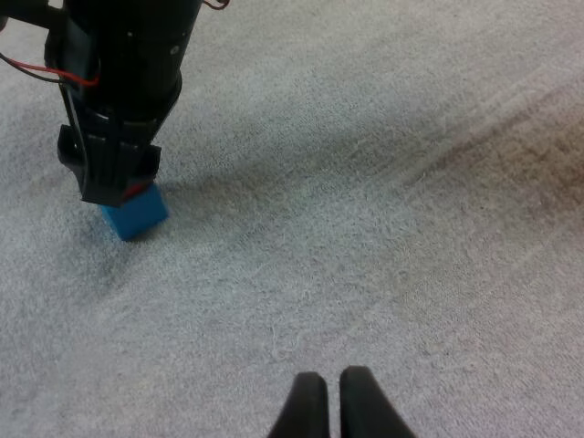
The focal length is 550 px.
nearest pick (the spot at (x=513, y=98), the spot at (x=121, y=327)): the spot at (x=121, y=327)
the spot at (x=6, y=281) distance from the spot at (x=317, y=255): 0.220 m
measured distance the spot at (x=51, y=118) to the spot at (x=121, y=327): 0.225 m
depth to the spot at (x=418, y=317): 0.362 m
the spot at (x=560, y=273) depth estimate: 0.378 m
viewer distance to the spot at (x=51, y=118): 0.490 m
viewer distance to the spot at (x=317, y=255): 0.393 m
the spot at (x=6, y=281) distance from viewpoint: 0.396 m
